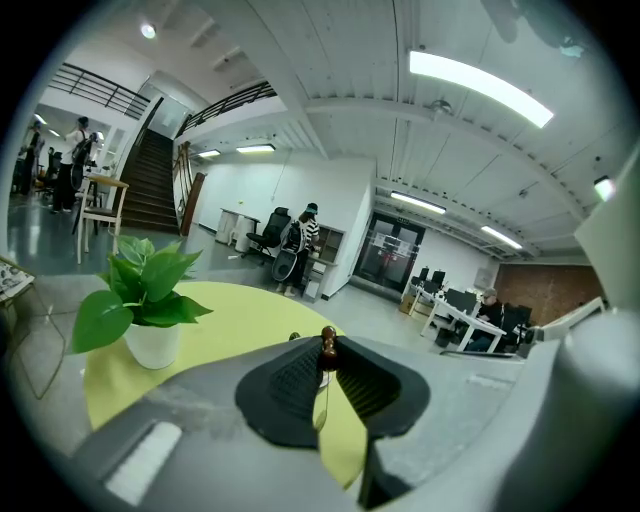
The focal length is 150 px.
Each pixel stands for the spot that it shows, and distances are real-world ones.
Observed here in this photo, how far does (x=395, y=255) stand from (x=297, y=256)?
333.3cm

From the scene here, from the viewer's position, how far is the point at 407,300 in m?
3.529

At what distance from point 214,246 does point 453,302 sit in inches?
168.35

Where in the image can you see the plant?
(140, 294)

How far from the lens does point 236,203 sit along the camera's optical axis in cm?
348.2

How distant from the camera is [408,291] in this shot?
4182 millimetres

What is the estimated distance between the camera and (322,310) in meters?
2.370

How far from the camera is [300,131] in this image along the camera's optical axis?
2.378 m

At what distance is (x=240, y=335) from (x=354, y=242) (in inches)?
124.92

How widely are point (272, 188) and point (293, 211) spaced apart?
2.839ft

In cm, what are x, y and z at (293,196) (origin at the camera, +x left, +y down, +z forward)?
(61.9, -129.9, 301.9)

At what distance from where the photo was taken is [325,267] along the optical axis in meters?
2.492

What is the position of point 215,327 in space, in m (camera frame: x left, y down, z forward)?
(0.249, 0.162, 0.289)

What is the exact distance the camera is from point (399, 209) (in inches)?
158.73

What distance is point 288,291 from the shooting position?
2375 millimetres

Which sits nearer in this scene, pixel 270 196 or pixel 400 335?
pixel 400 335

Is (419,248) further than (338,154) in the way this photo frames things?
Yes

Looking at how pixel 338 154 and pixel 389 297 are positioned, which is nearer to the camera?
pixel 338 154
